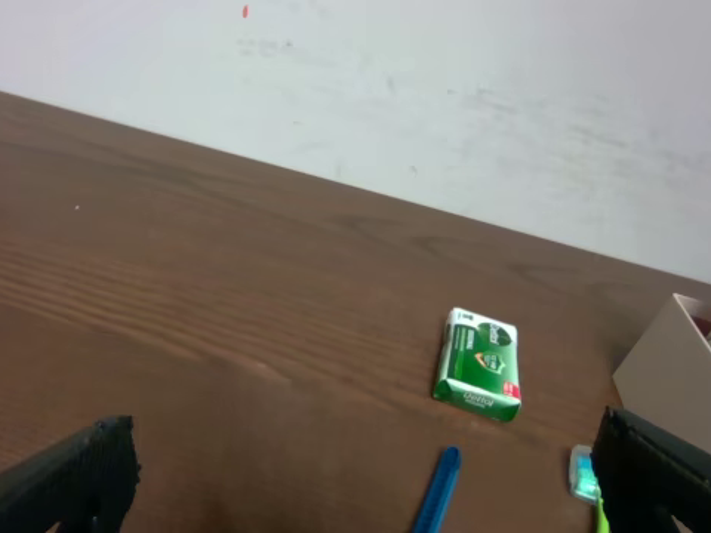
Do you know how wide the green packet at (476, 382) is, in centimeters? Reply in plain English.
Side to side, the width of the green packet at (476, 382) is about 5.6cm.
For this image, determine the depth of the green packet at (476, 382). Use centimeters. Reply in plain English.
The distance between the lens and the green packet at (476, 382) is 32.9cm.
